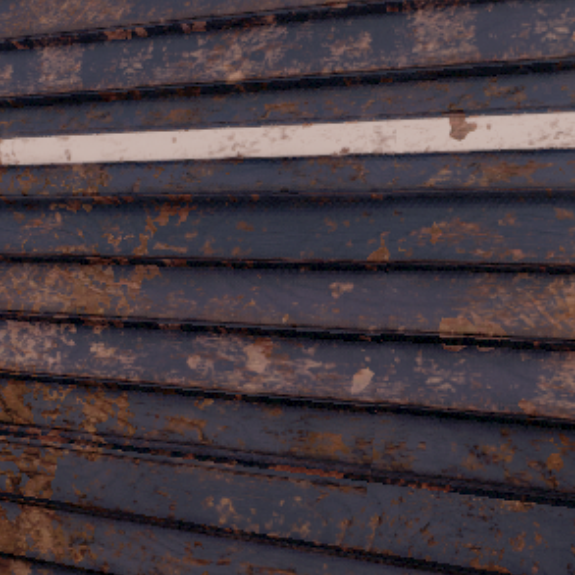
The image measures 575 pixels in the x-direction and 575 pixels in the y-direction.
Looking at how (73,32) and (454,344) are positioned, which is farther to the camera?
(73,32)

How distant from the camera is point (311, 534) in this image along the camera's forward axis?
72.8 inches

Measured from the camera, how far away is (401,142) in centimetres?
193

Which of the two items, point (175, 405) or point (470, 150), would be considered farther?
point (175, 405)

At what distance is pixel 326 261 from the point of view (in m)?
1.98

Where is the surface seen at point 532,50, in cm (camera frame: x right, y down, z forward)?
(69, -66, 180)

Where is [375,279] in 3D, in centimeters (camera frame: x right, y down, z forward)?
(27, -2, 192)

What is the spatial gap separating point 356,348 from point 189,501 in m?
0.75

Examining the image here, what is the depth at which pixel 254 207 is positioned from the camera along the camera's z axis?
7.08ft

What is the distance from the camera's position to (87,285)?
2409 millimetres

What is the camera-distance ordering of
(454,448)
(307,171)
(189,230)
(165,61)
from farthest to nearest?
(165,61), (189,230), (307,171), (454,448)

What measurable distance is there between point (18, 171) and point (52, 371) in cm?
76

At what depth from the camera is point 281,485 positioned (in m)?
1.92

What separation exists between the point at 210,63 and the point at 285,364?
3.38 ft

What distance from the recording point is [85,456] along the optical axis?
228 centimetres

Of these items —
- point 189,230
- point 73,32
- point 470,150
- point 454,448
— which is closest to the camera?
point 454,448

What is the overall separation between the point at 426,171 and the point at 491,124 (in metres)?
0.22

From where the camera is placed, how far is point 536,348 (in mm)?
1654

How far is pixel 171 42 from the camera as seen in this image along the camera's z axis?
241 centimetres

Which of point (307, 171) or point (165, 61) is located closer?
point (307, 171)

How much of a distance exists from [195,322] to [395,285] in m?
0.69

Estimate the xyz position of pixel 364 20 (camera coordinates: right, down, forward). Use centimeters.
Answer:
(25, -80, 208)
